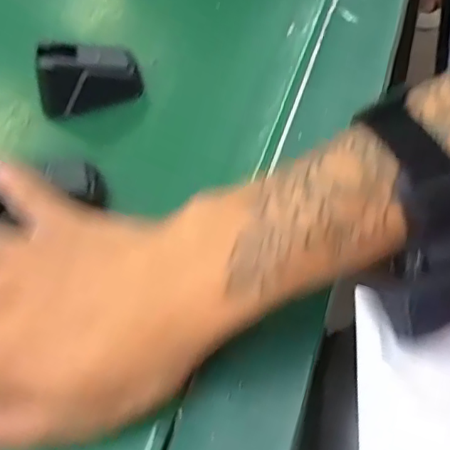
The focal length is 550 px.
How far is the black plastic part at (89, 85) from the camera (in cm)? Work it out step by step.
Edges: (36, 79), (143, 79)
Real size ≈ 7.3 cm
Size in pixels = 143 − 36 = 107 px
Depth = focal length × real size ÷ size in pixels = 550 × 7.3 ÷ 107 = 37.5 cm
